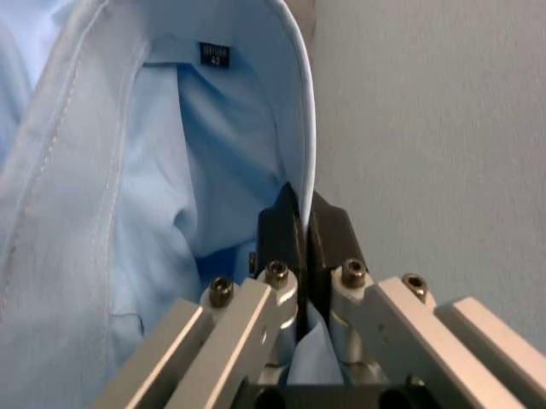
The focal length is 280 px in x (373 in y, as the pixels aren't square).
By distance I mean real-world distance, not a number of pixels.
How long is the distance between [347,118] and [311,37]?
142 mm

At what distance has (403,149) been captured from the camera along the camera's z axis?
43.5cm

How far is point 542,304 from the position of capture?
0.322 m

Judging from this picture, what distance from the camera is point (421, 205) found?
40.7cm

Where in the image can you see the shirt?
[128, 170]

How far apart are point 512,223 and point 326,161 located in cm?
26.8

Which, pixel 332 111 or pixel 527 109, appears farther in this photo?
pixel 332 111

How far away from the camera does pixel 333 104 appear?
20.18 inches

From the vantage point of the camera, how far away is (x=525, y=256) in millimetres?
338

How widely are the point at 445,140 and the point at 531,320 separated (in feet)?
0.656

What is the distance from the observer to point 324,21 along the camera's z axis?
0.556m

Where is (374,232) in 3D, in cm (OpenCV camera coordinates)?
(16.3, 3.0, 43.4)

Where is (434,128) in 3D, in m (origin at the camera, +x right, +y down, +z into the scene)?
(0.250, -0.090, 0.418)

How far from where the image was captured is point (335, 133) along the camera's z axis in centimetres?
50.1

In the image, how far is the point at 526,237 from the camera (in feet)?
1.117

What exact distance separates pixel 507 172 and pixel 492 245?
77 millimetres
